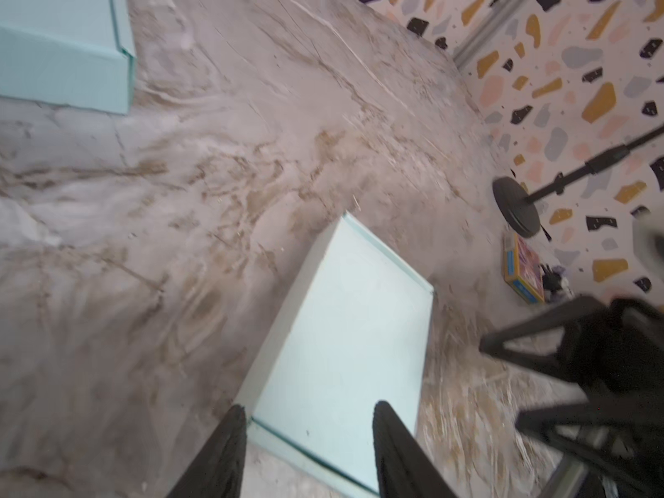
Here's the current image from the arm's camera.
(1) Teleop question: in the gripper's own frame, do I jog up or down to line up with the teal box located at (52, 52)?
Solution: up
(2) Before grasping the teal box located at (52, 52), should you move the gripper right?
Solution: no
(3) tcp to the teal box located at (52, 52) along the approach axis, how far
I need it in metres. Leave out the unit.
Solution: 0.127
